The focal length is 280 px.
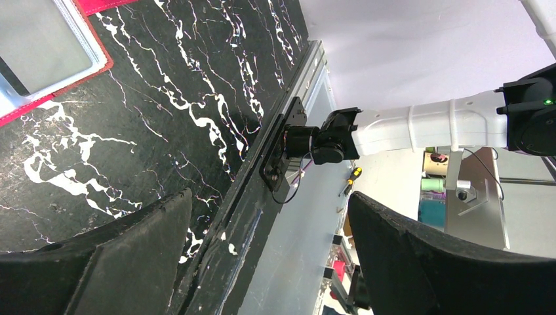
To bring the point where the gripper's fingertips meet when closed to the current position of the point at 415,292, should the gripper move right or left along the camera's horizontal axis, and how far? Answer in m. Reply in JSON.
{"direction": "right", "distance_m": 0.042}

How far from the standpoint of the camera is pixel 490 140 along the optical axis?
0.350m

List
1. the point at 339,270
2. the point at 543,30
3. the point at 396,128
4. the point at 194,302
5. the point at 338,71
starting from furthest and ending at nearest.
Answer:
the point at 339,270, the point at 338,71, the point at 396,128, the point at 194,302, the point at 543,30

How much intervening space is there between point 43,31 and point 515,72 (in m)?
0.771

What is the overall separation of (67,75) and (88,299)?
202mm

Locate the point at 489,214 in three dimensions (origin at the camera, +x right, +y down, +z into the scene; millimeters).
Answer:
(619, 154, 799)

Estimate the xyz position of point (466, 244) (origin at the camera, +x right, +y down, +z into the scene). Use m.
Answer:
(0.054, 0.023, 0.078)

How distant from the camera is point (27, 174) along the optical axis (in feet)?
0.672

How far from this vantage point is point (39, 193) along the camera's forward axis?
0.212 meters

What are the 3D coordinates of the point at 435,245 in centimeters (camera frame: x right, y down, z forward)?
(4.3, 2.3, 7.5)

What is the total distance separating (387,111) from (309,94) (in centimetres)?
25.1

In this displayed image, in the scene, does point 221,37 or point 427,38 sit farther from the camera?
point 427,38

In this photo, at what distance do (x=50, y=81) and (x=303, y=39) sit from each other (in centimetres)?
50.8

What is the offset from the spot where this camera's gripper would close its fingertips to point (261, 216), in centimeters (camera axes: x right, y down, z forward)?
(-1.8, 8.2, 34.8)

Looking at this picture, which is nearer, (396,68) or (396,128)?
(396,128)

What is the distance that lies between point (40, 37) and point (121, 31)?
79 millimetres

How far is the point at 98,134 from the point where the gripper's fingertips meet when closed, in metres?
0.185

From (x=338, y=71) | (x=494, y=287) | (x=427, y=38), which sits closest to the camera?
(x=494, y=287)

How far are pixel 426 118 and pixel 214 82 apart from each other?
11.43 inches

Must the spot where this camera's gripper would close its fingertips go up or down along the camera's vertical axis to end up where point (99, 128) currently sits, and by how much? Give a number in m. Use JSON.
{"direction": "up", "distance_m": 0.045}

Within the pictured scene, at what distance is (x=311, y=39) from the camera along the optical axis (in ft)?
2.233

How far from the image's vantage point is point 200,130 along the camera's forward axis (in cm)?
35.7

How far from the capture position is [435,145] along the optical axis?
39.7cm

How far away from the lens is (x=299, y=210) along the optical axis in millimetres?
642

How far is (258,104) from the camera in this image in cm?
46.9

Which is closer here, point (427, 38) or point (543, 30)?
point (543, 30)

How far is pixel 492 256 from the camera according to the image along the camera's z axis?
2.39 inches
